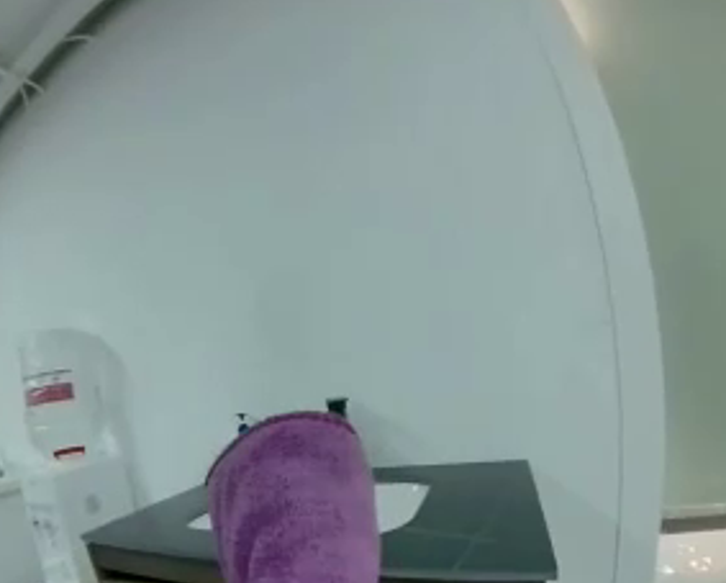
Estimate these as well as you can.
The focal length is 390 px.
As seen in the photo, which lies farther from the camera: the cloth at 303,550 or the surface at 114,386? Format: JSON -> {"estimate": "surface at 114,386"}
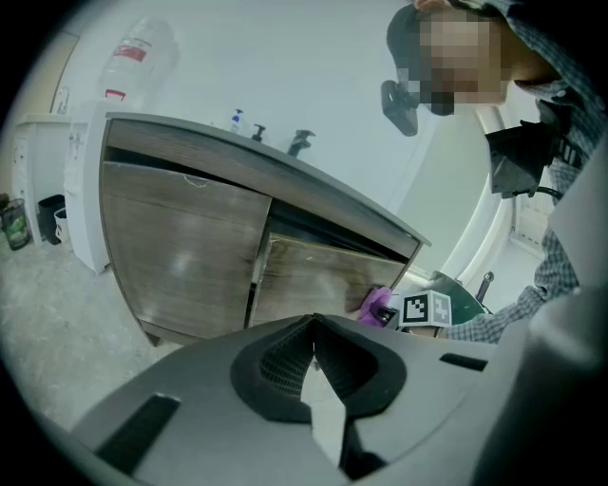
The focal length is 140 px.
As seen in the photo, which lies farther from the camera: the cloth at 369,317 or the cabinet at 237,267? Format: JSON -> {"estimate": "cloth"}
